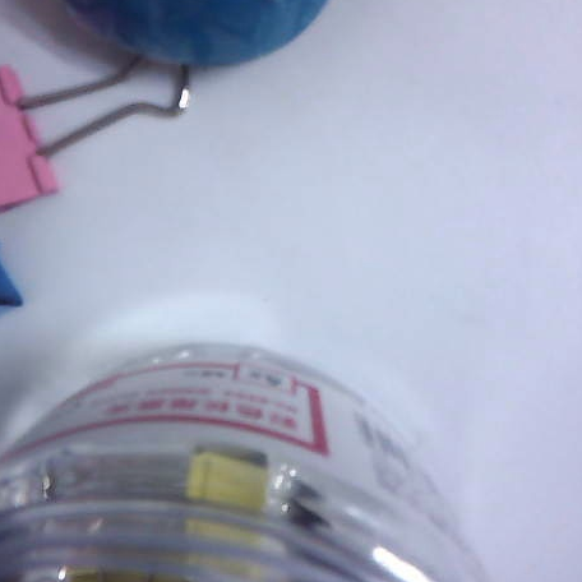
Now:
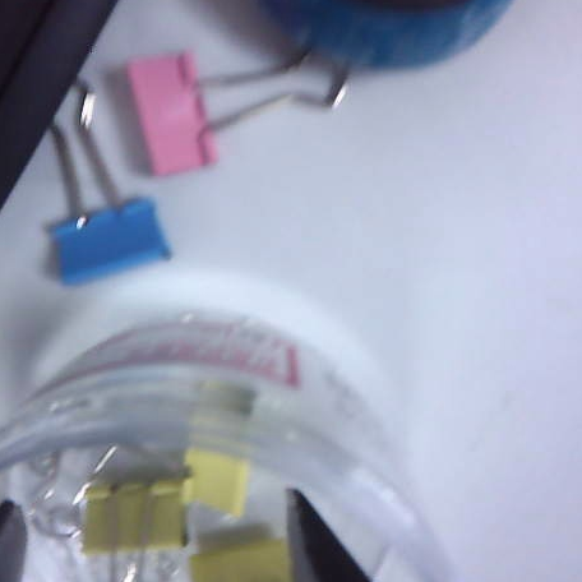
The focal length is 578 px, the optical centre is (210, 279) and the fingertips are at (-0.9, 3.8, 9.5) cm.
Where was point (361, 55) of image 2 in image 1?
[180, 50]
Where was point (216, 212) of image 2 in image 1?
[68, 247]
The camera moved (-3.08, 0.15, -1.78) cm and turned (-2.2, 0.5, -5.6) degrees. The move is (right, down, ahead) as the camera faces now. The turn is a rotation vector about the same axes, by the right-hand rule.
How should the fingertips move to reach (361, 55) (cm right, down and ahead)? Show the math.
In image 1: (180, 50)
Lens distortion: small
Without the rotation = (180, 50) rotated by (2.2, -0.5, 5.6) degrees = (198, 22)
Parallax in x = 198 - 361 = -163 px
Pixels from centre = 198 - 210 = -12 px
Depth = (focal length × move right - pixels from centre × move ahead) / parallax = (578 × (-3.08) - (-12) × (-1.78)) / (-163) = (-1780.24 - 21.36) / (-163) = -1801.6 / (-163) = 11.1 cm
Right of the camera = (x - centre x) × depth / focal length = (361 - 210) × 11.1 / 578 = 2.9 cm
Down from the camera = (y - centre y) × depth / focal length = (55 - 279) × 11.1 / 578 = -4.3 cm
Offset = (right, down, depth) - fingertips = (2.9, -4.3, 11.1) - (-0.9, 3.8, 9.5) = (3.8, -8.1, 1.6) cm
Between the fingers? no
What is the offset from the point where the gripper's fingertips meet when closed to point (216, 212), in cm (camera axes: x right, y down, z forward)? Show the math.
In image 1: (68, 247)
Lens distortion: small
Without the rotation = (68, 247) rotated by (2.2, -0.5, 5.6) degrees = (67, 211)
Parallax in x = 67 - 216 = -149 px
Pixels from centre = 67 - 210 = -143 px
Depth = (focal length × move right - pixels from centre × move ahead) / parallax = (578 × (-3.08) - (-143) × (-1.78)) / (-149) = (-1780.24 - 254.54) / (-149) = -2034.78 / (-149) = 13.7 cm
Right of the camera = (x - centre x) × depth / focal length = (216 - 210) × 13.7 / 578 = 0.1 cm
Down from the camera = (y - centre y) × depth / focal length = (212 - 279) × 13.7 / 578 = -1.6 cm
Offset = (right, down, depth) - fingertips = (0.1, -1.6, 13.7) - (-0.9, 3.8, 9.5) = (1.0, -5.4, 4.2) cm
Between the fingers? no
